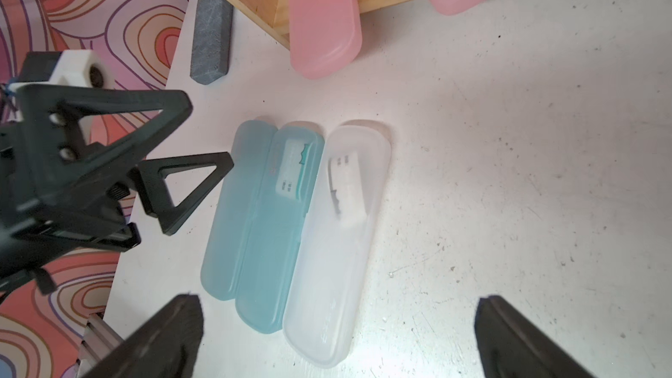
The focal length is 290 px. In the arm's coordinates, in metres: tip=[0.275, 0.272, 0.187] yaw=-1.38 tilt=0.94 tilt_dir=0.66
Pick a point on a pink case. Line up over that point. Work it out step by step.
Pink case: pixel (324, 12)
Spot straight below the gripper: (456, 280)
Offset right in the picture ≈ -0.080 m
Offset up in the picture ≈ 0.228 m
Picture right, in the arm's axes = (cos(yaw), sin(yaw)) = (cos(-1.38), sin(-1.38)) = (0.190, -0.982)
Picture up, in the arm's axes = (-sin(yaw), cos(yaw)) = (0.982, 0.190)
Move = offset right · picture right + offset up · picture up = -0.080 · (0.190, -0.982) + 0.228 · (0.982, 0.190) = (0.209, 0.122) m
New position = tip + move = (0.275, 0.272) + (0.209, 0.122) = (0.484, 0.394) m
Length of the move = √(0.209² + 0.122²) = 0.242 m
Lined up to begin with (within 0.02 m)? 0.242 ≥ 0.02, so no
